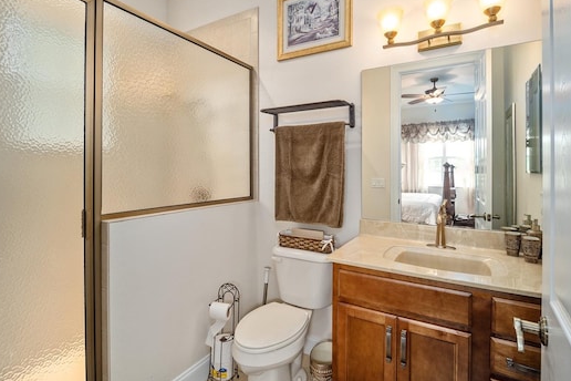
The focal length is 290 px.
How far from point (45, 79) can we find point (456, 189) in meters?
2.00

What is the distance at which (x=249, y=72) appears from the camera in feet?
7.15

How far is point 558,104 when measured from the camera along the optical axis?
54cm

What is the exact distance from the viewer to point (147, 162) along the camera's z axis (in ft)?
5.14

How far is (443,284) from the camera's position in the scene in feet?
3.80

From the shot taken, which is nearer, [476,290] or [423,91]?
[476,290]

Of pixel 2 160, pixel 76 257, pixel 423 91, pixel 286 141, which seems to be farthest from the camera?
pixel 286 141

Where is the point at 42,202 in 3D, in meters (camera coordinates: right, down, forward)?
(-0.97, 0.04, 1.19)

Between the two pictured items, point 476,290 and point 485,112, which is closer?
point 476,290

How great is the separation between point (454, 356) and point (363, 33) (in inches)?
69.6

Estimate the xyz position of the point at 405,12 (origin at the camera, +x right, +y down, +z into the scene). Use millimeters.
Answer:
(716, -1058, 1633)

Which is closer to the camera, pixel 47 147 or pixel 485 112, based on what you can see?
pixel 47 147

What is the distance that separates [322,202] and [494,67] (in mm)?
1195

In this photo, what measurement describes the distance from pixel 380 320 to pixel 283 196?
99 centimetres

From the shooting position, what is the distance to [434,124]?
158 centimetres

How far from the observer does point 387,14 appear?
1.60 m

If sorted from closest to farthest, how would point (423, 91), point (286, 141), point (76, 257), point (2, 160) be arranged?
point (2, 160), point (76, 257), point (423, 91), point (286, 141)

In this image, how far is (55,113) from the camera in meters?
1.20

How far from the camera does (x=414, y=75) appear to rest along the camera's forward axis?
164cm

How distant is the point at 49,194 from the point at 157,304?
73 cm

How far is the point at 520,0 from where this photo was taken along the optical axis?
1341 millimetres

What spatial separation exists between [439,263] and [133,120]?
1.74 m

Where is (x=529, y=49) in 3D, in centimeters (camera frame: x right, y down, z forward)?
(119, -69, 132)
